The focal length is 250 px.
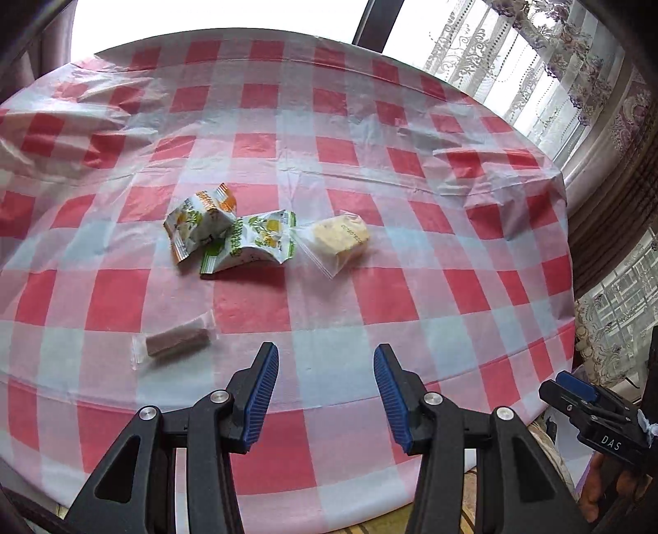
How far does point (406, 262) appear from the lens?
0.800 ft

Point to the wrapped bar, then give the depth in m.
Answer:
(177, 339), 0.142 m

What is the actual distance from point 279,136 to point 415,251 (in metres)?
0.23

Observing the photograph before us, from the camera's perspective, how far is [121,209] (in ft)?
0.62

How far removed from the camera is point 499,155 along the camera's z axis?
1.020ft

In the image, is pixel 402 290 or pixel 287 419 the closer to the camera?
pixel 287 419

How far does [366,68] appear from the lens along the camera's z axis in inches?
13.23

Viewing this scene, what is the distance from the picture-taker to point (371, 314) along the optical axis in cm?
20.1

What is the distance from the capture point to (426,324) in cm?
21.0

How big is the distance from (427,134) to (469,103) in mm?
186

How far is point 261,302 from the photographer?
182mm

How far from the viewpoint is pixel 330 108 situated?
32.9 centimetres

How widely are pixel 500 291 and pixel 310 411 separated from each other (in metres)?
0.27

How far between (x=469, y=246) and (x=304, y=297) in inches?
9.38

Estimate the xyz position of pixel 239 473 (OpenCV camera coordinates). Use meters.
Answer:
(-0.052, 0.115, 0.117)

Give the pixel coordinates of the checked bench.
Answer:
(313, 288)

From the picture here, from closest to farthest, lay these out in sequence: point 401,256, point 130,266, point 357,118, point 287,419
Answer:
point 287,419 → point 130,266 → point 401,256 → point 357,118

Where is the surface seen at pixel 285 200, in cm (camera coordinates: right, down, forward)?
(-4.0, -8.6, 24.6)

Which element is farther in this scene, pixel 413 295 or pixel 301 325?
pixel 413 295
